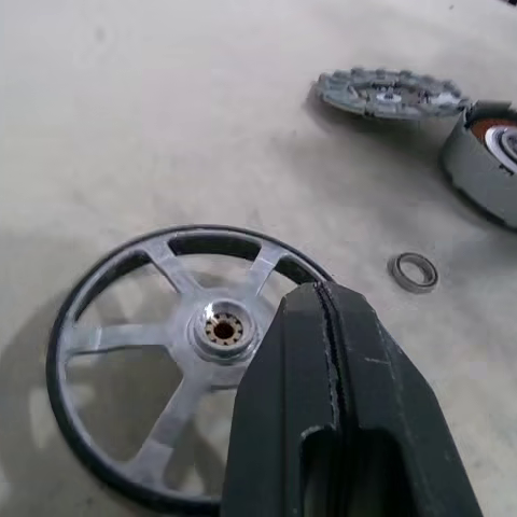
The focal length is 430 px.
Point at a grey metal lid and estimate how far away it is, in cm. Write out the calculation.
Pixel: (381, 94)
Edges: (316, 90), (466, 98)
Size in the image = sqrt((466 - 316)**2 + (98 - 90)**2) = 150 px
Physical size ~ 8.8 cm
Distance from the camera = focal length * physical size / size in the image = 430 * 8.8 / 150 = 25.2 cm
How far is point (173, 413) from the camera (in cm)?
9.5
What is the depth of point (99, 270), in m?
0.113
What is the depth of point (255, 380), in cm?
6.7
